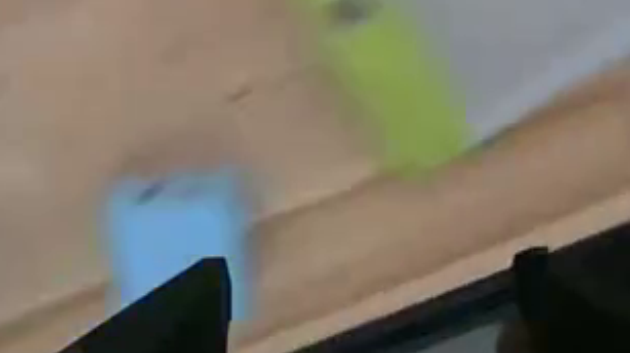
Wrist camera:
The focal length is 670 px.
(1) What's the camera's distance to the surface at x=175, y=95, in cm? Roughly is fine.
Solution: approximately 21 centimetres
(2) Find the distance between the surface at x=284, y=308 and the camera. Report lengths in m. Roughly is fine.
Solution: approximately 0.25 metres
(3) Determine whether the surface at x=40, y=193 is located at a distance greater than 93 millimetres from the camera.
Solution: yes
